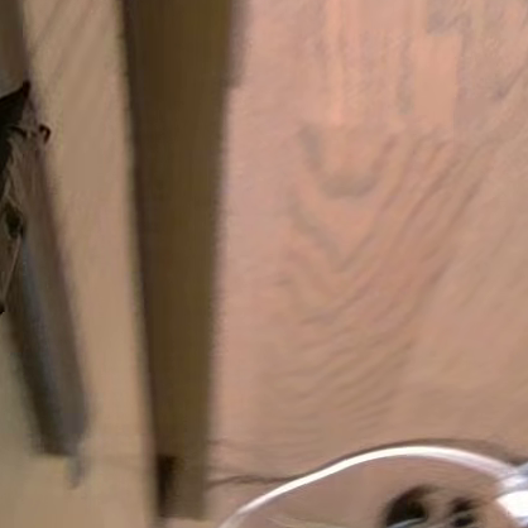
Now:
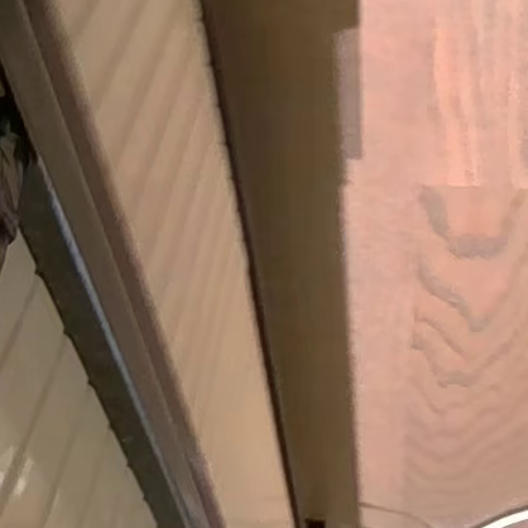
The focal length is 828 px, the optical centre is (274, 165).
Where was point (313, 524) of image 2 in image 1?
[165, 460]
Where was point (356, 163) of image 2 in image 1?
[243, 92]
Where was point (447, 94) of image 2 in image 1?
[336, 31]
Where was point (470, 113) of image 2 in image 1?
[355, 52]
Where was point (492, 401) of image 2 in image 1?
[347, 342]
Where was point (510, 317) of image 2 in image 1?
[372, 260]
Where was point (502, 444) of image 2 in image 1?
[352, 385]
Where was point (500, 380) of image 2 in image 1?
[357, 322]
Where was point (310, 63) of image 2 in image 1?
out of view
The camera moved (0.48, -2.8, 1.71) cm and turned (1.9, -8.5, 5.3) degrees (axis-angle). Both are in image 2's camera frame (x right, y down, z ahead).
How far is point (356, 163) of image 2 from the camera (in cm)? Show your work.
Same point in image 1: (243, 92)
Lens distortion: small
Without the rotation = (243, 92) rotated by (-1.9, 8.5, -5.3) degrees = (361, 117)
Disparity in y = 117 - 163 = -46 px
Pixels from centre = 117 - 165 = -48 px
Depth = (focal length * move down - pixels from centre * move ahead) / disparity = (828 * (-2.8) - (-48) * 1.71) / (-46) = (-2318.4 - (-82.08)) / (-46) = -2236.32 / (-46) = 48.6 cm
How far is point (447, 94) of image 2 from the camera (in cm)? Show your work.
Same point in image 1: (336, 31)
Lens distortion: small
Without the rotation = (336, 31) rotated by (-1.9, 8.5, -5.3) degrees = (449, 46)
Disparity in y = 46 - 94 = -48 px
Pixels from centre = 46 - 165 = -119 px
Depth = (focal length * move down - pixels from centre * move ahead) / disparity = (828 * (-2.8) - (-119) * 1.71) / (-48) = (-2318.4 - (-203.49)) / (-48) = -2114.91 / (-48) = 44.1 cm
